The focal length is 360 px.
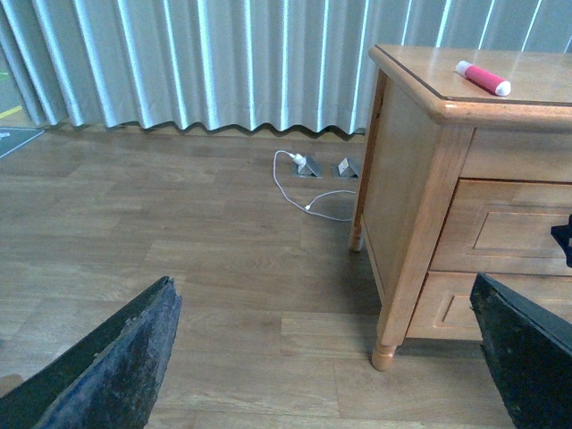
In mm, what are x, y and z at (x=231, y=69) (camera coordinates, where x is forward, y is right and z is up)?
(1548, -238, 656)

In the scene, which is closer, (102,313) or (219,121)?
(102,313)

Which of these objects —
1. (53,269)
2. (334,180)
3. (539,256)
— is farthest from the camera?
(334,180)

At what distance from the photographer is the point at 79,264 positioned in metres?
0.92

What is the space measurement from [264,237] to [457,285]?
0.61 meters

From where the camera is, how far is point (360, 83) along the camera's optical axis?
5.072 feet

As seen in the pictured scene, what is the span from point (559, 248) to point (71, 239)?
1.11 m

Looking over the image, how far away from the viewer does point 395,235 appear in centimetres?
57.4

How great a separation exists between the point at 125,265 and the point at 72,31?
115.4 cm

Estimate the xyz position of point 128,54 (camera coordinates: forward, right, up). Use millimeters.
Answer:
(1474, -656, 687)

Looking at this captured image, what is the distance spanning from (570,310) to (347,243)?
552 millimetres

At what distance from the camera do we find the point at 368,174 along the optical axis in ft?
2.74

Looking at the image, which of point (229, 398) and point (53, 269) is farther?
point (53, 269)

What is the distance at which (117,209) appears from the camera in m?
1.14

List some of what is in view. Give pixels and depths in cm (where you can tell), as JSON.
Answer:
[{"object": "marker", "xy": [483, 78], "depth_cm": 41.2}, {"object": "nightstand leg", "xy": [384, 357], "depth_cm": 65.6}, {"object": "white cable", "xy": [307, 207]}]

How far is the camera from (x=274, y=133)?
1.78m

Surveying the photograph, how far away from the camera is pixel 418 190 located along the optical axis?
17.94 inches

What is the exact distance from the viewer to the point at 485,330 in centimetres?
9.3
